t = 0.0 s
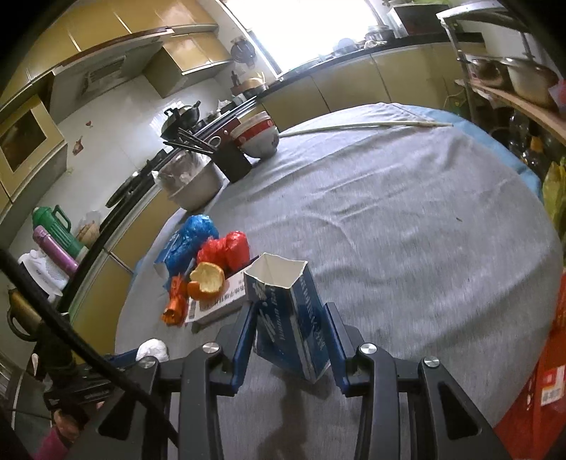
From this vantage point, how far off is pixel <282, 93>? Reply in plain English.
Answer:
Roughly 1239 millimeters.
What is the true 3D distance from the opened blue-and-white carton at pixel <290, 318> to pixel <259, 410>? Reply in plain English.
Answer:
It comes to 109 millimeters.
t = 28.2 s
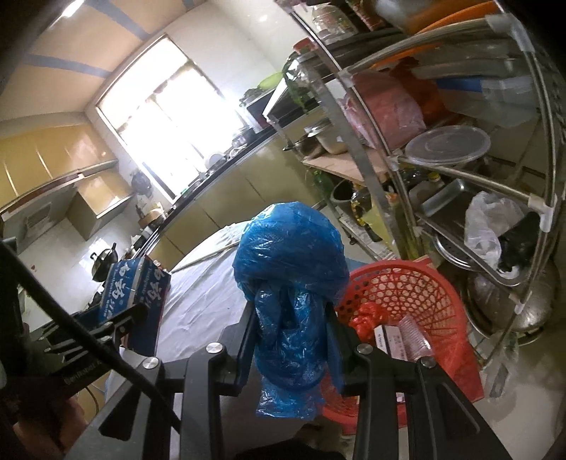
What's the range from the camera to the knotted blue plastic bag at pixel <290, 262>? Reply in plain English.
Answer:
Its depth is about 107 millimeters.
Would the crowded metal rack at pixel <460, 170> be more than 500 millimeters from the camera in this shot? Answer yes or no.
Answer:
no
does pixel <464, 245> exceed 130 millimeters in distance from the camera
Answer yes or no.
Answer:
yes
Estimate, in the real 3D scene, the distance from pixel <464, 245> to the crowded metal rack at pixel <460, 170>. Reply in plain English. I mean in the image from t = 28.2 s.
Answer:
About 143 millimeters.
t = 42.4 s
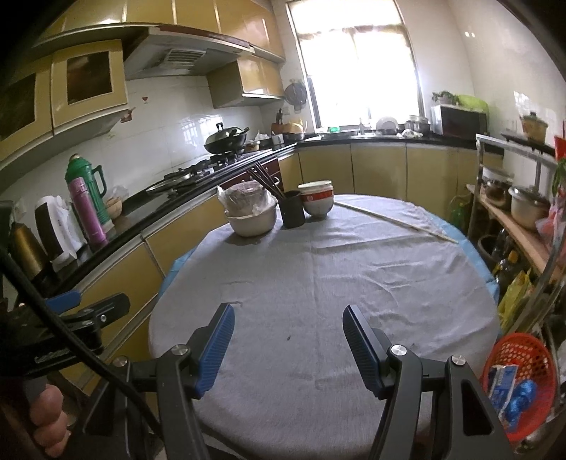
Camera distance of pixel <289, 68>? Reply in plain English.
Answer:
The camera is 1659 millimeters from pixel <289, 68>.
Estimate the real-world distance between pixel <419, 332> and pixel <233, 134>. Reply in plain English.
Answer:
1390 millimeters or so.
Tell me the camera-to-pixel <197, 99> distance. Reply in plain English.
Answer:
Estimated at 1289 millimeters.
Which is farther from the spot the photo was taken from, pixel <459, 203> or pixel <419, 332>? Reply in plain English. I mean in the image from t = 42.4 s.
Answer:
My answer is pixel <459, 203>.
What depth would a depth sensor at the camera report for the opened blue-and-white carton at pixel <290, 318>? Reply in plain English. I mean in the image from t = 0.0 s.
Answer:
Roughly 99 millimeters from the viewpoint.
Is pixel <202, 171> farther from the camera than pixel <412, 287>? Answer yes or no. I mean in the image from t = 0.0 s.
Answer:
yes
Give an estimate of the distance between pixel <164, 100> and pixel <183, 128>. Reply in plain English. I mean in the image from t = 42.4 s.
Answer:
267 millimeters or so.
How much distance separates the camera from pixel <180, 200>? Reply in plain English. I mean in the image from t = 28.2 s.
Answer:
Maybe 1652 millimeters.
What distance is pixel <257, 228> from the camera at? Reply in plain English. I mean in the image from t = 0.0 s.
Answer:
Its depth is about 322 millimeters.
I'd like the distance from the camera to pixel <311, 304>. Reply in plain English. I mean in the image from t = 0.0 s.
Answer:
Depth: 106 millimeters.
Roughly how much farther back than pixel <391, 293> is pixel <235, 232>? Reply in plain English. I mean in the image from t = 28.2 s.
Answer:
Pixel <235, 232> is farther by 360 millimeters.
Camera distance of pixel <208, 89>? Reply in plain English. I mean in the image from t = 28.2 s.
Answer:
It's 1662 millimeters away.
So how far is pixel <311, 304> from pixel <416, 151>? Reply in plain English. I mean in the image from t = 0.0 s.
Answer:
About 279 millimeters apart.
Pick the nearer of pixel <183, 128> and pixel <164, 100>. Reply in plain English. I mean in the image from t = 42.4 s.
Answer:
Pixel <164, 100> sits closer.
